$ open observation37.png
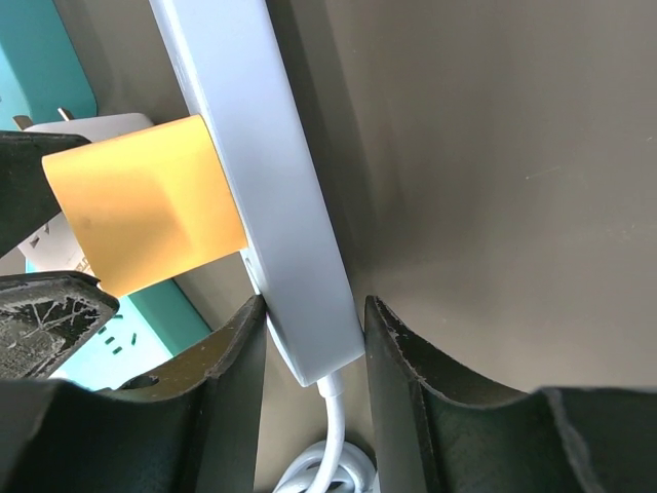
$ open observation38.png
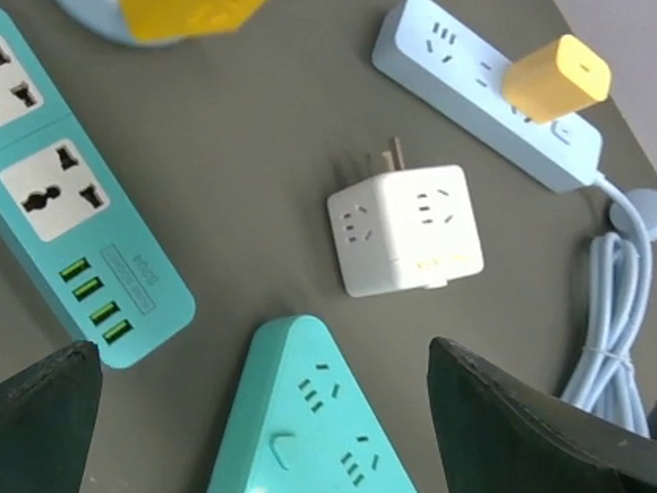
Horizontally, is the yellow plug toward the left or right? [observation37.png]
left
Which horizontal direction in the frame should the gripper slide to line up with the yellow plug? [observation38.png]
right
